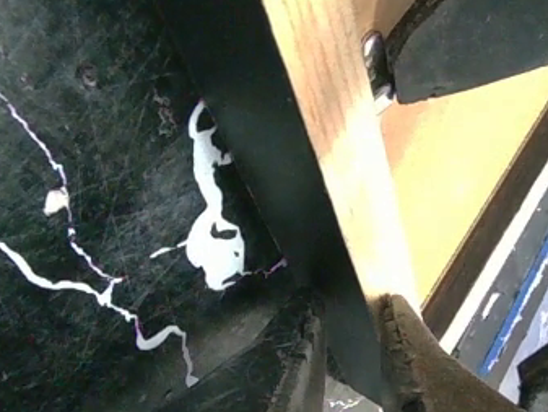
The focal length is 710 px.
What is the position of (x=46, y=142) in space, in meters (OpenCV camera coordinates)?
(-0.027, -0.008, 0.089)

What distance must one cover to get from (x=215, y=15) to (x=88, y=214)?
0.032 metres

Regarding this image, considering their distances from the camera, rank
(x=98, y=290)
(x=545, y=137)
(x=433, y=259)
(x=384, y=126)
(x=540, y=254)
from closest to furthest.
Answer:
(x=98, y=290) → (x=384, y=126) → (x=433, y=259) → (x=545, y=137) → (x=540, y=254)

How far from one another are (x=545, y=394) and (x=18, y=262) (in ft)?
0.218

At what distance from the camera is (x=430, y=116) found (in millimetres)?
157

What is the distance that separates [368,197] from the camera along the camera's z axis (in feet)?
0.383

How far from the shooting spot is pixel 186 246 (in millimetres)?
118

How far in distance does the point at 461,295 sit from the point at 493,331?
0.555ft

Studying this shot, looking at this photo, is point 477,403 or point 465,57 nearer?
point 477,403

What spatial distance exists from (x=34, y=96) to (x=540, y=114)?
0.181m

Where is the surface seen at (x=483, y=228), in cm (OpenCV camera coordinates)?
(6.3, 0.7, 20.6)

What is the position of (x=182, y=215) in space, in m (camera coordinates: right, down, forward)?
(-0.014, 0.002, 0.114)

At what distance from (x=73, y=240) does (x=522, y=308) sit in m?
0.329

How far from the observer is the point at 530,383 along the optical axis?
0.261 ft

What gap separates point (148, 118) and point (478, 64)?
0.061m

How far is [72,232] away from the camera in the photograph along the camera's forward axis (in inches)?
3.83

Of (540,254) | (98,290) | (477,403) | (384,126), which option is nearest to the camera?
(477,403)

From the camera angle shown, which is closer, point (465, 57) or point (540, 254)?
point (465, 57)

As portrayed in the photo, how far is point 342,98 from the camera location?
99 millimetres

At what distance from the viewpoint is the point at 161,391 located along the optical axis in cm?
12.8

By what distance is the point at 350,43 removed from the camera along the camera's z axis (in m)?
0.095

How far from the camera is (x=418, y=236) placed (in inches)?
6.97
